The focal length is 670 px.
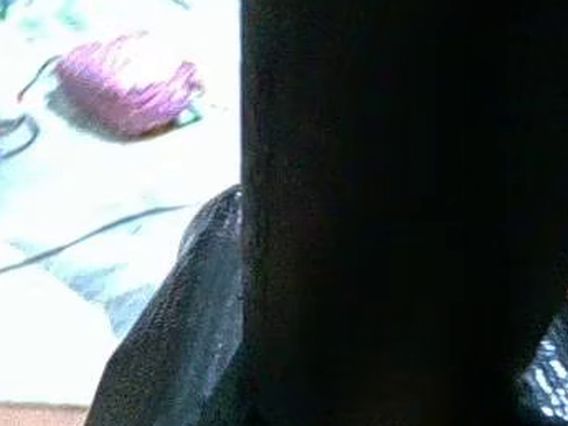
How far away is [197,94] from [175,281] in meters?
1.41

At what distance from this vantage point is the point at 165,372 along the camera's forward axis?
0.202 feet

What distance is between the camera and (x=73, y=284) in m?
1.09

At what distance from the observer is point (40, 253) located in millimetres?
1131

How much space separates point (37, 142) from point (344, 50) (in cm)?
137.7

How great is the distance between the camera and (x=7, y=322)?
103.2cm

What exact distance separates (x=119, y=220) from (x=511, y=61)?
117.9 cm

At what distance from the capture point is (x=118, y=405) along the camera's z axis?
0.06 meters

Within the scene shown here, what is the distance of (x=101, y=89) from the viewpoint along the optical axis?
1291 mm

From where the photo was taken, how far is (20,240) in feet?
3.77

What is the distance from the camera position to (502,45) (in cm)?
5.3

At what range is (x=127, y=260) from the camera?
1129 millimetres

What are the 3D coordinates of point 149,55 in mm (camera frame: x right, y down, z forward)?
(-276, -325, 1353)

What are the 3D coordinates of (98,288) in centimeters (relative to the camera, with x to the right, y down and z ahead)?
(-29.8, 11.8, 108.5)

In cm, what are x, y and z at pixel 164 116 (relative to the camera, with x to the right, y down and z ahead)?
(-24.1, -19.6, 133.9)
